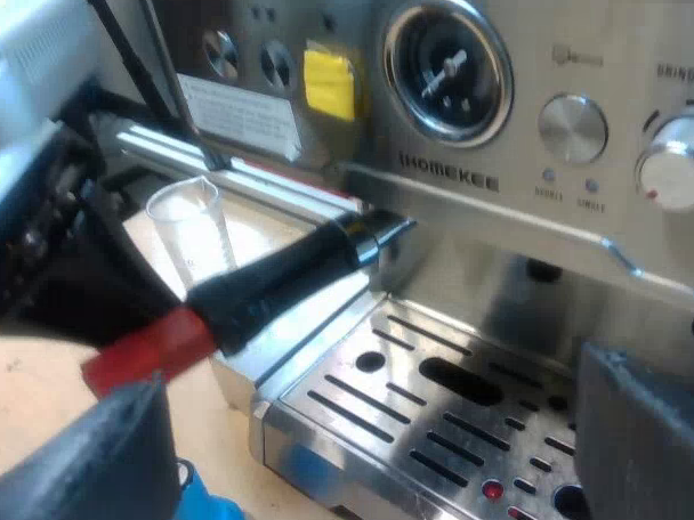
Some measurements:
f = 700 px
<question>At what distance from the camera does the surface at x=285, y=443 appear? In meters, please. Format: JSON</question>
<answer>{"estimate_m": 0.413}</answer>
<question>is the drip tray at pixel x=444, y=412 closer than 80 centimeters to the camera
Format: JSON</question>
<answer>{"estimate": true}</answer>
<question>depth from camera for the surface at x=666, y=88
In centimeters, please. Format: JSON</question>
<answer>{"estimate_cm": 17.0}</answer>
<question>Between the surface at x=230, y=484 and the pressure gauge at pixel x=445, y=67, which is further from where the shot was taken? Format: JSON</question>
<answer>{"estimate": "surface at x=230, y=484"}</answer>
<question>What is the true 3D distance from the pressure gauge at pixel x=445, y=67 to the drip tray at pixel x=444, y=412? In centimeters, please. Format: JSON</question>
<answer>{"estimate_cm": 24.0}</answer>
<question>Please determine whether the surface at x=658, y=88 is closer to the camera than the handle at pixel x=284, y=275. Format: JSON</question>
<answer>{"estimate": true}</answer>
